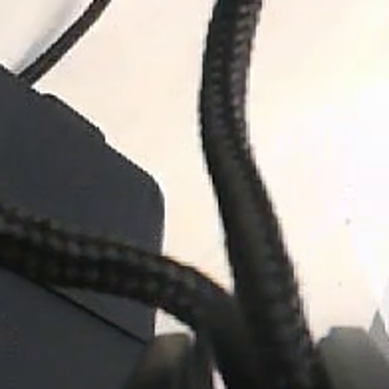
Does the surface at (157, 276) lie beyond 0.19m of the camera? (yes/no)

no

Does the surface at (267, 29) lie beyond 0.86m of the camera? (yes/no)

no

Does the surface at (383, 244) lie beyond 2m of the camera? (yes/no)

no

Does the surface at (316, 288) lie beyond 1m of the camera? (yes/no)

no

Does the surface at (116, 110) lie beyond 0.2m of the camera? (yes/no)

yes

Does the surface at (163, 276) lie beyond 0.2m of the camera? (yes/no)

no

